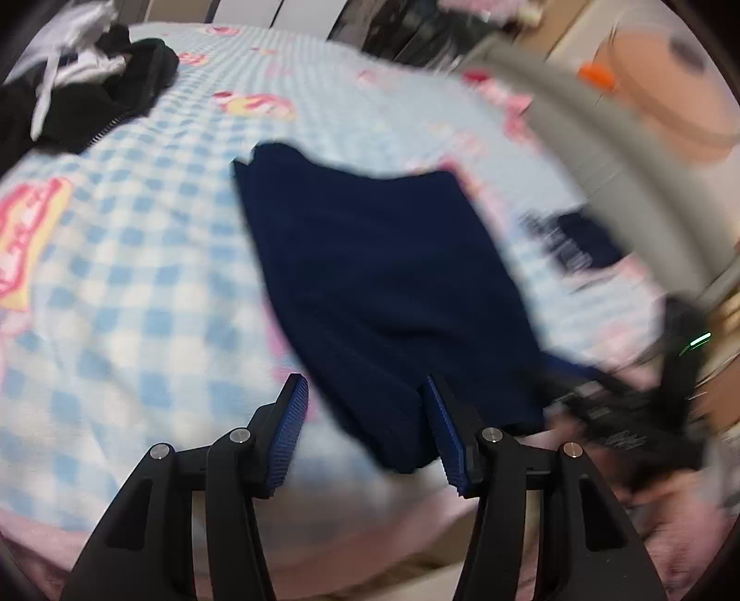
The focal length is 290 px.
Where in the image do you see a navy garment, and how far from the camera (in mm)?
[370,259], 162 mm

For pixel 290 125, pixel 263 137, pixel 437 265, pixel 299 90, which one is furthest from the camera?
pixel 299 90

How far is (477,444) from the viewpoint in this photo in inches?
2.82

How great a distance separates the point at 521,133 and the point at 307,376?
0.881 meters

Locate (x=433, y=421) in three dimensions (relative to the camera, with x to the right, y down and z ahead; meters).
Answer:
(0.027, 0.044, 0.100)

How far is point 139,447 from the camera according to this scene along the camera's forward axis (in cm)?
7.5

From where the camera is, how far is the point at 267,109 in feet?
0.868

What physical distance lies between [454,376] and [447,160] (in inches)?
13.76

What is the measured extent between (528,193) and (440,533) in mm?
572

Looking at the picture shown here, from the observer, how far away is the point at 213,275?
0.128 m

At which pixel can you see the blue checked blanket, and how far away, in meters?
(139,278), 0.110 meters

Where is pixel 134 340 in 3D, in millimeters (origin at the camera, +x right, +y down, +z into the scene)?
(-98, 14, 94)

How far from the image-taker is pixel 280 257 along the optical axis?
0.143 m

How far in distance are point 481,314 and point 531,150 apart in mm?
695

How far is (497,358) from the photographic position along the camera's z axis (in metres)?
0.158

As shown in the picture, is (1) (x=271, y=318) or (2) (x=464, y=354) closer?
(1) (x=271, y=318)

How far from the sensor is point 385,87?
55.0 centimetres

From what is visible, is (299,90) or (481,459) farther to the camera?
(299,90)

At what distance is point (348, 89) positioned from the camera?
17.39 inches
